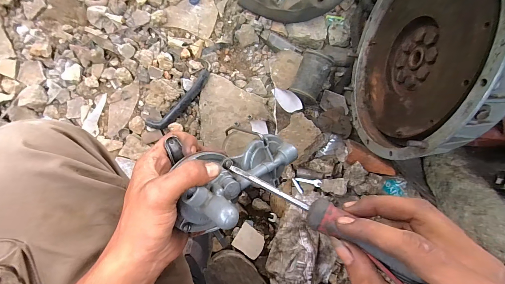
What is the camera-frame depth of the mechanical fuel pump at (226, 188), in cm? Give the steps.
Edge pixels: (166, 150), (297, 150)
Real size across the view: about 12.7 cm
Apparent size = 297 - 166 = 131 px
Focal length: about 250 px
Distance from the camera = focal length * real size / apparent size = 250 * 12.7 / 131 = 24.2 cm
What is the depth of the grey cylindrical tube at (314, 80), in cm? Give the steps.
Edge pixels: (323, 54), (304, 104)
Real size across the view: about 13.9 cm
Apparent size = sqrt((323 - 304)^2 + (104 - 54)^2) = 53 px
Distance from the camera = focal length * real size / apparent size = 250 * 13.9 / 53 = 65.6 cm
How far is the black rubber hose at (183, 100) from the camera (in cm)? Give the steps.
Edge pixels: (148, 126), (209, 72)
Real size across the view: about 21.8 cm
Apparent size = sqrt((209 - 148)^2 + (126 - 72)^2) = 81 px
Distance from the camera = focal length * real size / apparent size = 250 * 21.8 / 81 = 67.3 cm
